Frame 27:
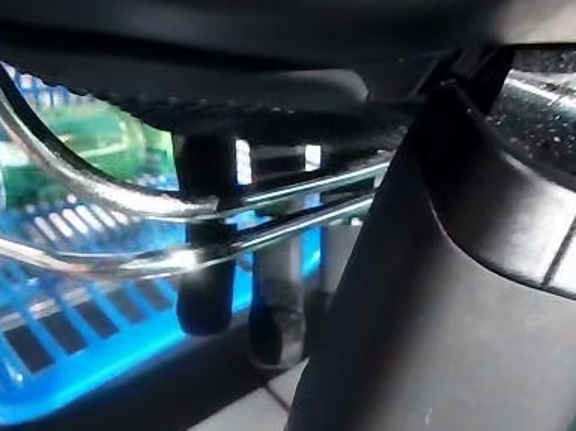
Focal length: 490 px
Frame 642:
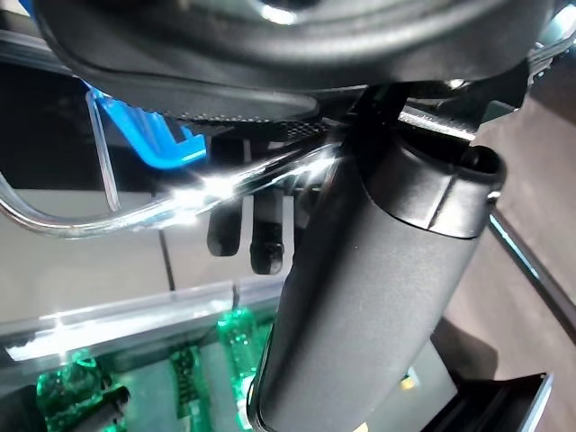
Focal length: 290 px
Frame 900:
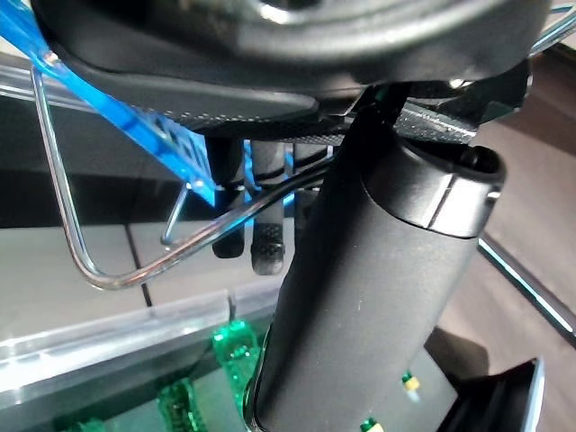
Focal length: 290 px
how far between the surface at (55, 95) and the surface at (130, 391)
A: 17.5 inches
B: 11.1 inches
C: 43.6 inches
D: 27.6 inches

A

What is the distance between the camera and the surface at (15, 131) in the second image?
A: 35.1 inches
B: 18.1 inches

B

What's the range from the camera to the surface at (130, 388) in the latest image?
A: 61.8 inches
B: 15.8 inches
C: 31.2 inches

B

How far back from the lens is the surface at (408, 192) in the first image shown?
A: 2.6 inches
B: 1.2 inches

A

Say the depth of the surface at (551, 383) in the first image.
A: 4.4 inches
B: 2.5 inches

B

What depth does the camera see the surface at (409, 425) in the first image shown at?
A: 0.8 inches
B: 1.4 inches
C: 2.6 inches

C

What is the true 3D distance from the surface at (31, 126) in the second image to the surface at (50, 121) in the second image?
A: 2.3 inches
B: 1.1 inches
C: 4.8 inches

B

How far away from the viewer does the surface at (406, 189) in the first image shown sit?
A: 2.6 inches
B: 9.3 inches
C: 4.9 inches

A

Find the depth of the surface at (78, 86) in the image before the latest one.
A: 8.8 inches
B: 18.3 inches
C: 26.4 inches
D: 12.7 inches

B

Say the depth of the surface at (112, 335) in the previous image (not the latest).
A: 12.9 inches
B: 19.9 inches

A

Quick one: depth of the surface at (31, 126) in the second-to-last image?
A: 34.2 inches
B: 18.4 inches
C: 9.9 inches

B

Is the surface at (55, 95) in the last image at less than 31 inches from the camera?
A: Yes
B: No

A

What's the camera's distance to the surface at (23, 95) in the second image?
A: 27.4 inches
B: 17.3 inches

B

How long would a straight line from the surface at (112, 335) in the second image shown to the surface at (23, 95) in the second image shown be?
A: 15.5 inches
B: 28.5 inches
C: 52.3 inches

A

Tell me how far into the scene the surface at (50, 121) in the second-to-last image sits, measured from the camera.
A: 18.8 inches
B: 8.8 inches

A

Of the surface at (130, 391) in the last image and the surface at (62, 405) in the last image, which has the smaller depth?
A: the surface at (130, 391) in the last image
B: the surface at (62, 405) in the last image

B

